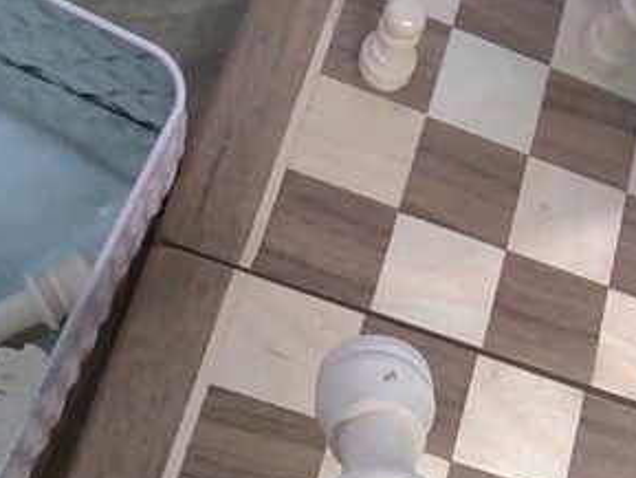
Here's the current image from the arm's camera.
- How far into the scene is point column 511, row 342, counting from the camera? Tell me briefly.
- 21.9cm from the camera.
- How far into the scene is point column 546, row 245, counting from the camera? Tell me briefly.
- 23.0cm from the camera.
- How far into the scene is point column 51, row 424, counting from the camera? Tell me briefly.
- 20.0cm from the camera.
